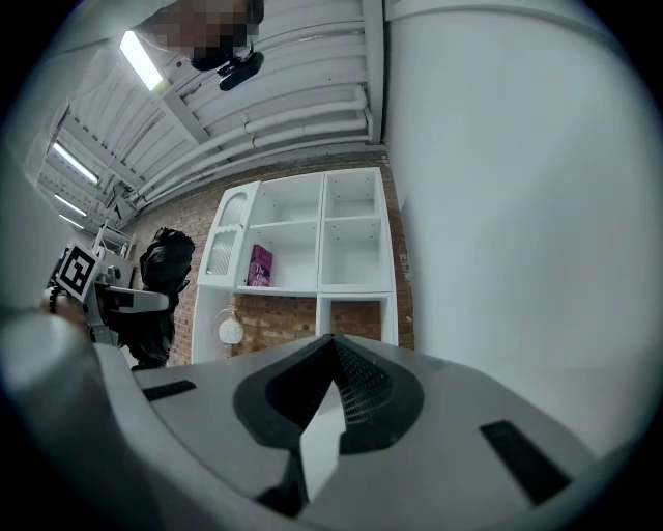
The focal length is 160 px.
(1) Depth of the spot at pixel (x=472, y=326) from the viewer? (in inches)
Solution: Approx. 12.8 inches.
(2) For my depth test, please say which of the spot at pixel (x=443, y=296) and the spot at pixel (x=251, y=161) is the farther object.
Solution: The spot at pixel (x=251, y=161).
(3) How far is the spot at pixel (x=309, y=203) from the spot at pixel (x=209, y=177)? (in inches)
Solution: Approx. 63.5 inches.
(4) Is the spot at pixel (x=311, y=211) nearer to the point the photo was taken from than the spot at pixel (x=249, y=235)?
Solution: Nope.
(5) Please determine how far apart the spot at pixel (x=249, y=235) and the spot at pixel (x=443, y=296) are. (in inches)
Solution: Approx. 37.1 inches.
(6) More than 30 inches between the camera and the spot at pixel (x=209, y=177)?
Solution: Yep.
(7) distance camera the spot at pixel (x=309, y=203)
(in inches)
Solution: Approx. 41.2 inches.
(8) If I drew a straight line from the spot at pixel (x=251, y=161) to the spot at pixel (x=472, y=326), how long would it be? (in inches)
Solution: Approx. 83.4 inches.
